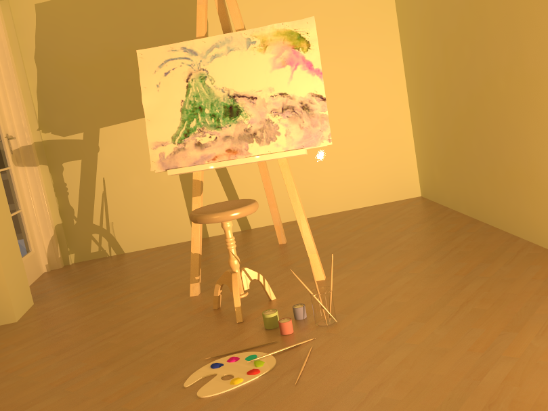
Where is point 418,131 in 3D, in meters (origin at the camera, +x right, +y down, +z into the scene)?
(1.21, -0.62, 4.94)

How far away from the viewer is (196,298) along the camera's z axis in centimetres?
346

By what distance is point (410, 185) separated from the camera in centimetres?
518

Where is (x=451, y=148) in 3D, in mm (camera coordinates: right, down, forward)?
(1286, -413, 4297)

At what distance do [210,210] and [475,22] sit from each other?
6.40 ft

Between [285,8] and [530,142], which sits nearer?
[530,142]

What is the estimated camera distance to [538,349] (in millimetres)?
2115

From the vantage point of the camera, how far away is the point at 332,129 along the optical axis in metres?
5.04

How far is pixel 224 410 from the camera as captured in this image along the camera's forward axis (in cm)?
211

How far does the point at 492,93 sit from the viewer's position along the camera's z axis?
349 cm

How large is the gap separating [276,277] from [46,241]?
2238mm

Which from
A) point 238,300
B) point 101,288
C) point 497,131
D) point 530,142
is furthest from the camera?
point 101,288

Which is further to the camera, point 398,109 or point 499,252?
point 398,109

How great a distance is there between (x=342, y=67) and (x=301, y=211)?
6.66ft

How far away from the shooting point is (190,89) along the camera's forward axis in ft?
11.3

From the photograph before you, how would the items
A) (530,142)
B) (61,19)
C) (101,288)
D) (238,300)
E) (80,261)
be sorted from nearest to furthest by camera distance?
(238,300), (530,142), (101,288), (61,19), (80,261)

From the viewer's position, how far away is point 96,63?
480 cm

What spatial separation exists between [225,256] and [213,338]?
5.06 ft

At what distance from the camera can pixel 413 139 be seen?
5.12 meters

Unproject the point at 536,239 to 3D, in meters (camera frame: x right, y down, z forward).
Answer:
(1.46, 0.19, 3.29)

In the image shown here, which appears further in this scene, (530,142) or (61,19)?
(61,19)

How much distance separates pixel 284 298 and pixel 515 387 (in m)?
1.46

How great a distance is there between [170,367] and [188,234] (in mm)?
2557
